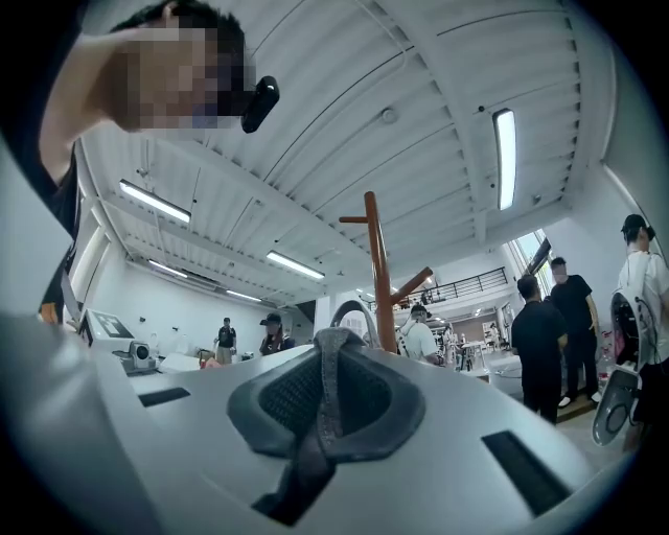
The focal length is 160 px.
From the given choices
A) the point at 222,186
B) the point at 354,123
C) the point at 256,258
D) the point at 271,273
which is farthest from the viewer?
the point at 271,273

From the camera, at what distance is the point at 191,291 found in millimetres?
3923

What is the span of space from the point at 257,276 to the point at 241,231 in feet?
6.448

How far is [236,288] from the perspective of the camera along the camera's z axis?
4351 mm

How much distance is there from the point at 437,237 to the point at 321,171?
2271 mm

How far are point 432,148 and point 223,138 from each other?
2.091m

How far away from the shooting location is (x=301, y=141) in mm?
1253

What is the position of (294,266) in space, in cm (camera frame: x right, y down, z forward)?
(-69.9, 5.3, 266.6)

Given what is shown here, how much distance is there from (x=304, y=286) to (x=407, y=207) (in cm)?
333.8

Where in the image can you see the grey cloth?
(325, 393)

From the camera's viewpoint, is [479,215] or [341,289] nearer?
[479,215]

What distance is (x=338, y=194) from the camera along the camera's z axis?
6.041ft

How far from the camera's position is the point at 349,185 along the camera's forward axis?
1719mm

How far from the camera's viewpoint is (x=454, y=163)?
1.312m

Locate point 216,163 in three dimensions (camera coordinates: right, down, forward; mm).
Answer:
(-1246, -1062, 1269)

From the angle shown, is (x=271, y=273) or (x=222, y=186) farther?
(x=271, y=273)

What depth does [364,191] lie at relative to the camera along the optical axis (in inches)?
70.44

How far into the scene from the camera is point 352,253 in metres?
2.832
